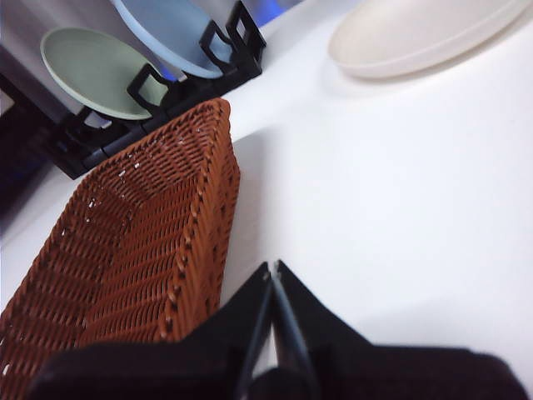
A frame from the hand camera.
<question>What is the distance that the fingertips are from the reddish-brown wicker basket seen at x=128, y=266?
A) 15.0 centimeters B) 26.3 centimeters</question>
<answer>B</answer>
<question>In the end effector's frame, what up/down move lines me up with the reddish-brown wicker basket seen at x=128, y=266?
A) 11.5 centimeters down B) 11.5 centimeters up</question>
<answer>A</answer>
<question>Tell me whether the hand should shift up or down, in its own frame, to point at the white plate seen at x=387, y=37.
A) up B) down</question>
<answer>A</answer>
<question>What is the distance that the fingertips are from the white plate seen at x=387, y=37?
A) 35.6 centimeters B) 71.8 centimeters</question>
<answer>A</answer>
